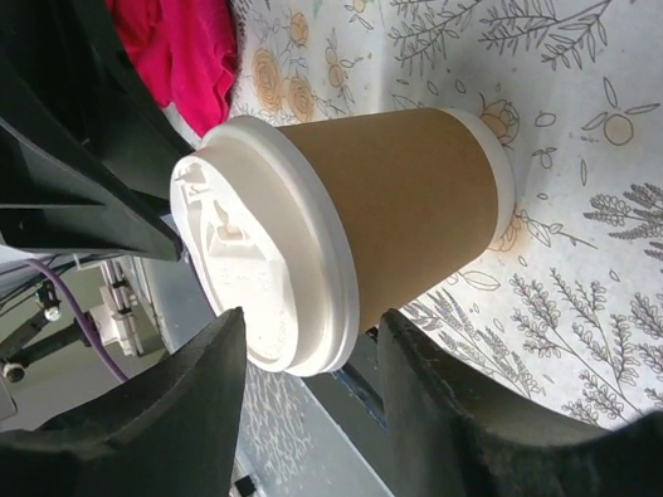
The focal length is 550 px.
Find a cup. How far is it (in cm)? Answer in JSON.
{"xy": [337, 210], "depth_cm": 15.5}
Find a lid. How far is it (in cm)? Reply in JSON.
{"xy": [256, 217], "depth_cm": 15.0}
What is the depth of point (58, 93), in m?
0.243
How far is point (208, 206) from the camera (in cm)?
17.6
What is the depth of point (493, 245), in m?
0.223
